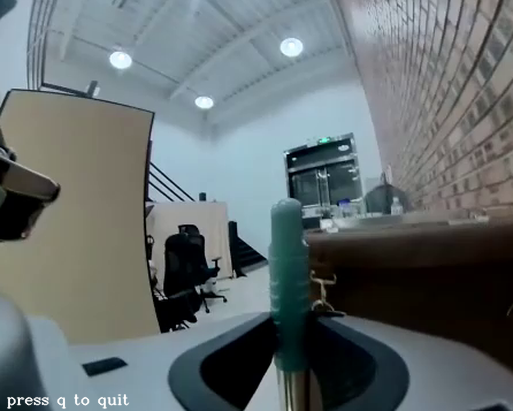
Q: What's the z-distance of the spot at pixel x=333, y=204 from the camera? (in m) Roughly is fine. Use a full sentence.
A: The camera is separated from the spot at pixel x=333, y=204 by 4.0 m.
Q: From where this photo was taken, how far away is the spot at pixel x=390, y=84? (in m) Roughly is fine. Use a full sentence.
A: The scene depth at the spot at pixel x=390, y=84 is 1.1 m.
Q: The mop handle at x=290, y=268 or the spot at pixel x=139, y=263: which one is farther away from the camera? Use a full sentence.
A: In terms of distance to the camera, between the mop handle at x=290, y=268 and the spot at pixel x=139, y=263 the larger belongs to the spot at pixel x=139, y=263.
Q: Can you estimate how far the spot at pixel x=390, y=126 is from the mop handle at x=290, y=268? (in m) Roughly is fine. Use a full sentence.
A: Between the mop handle at x=290, y=268 and the spot at pixel x=390, y=126, the distance is 2.2 m.
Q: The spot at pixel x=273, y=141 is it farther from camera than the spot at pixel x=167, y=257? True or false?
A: true
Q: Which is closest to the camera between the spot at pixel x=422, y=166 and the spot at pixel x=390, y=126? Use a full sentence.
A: Out of the spot at pixel x=422, y=166 and the spot at pixel x=390, y=126, closest to the camera is the spot at pixel x=422, y=166.
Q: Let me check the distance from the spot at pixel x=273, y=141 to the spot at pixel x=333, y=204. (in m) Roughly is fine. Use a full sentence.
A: The direct distance between the spot at pixel x=273, y=141 and the spot at pixel x=333, y=204 works out to 2.5 m.
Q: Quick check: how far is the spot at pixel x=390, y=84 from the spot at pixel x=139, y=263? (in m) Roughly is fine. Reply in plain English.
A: Straight-line distance, the spot at pixel x=390, y=84 to the spot at pixel x=139, y=263: 2.2 m.
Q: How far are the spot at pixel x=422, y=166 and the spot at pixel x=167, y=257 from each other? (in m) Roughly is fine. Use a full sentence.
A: The vector from the spot at pixel x=422, y=166 to the spot at pixel x=167, y=257 has a length of 2.4 m.
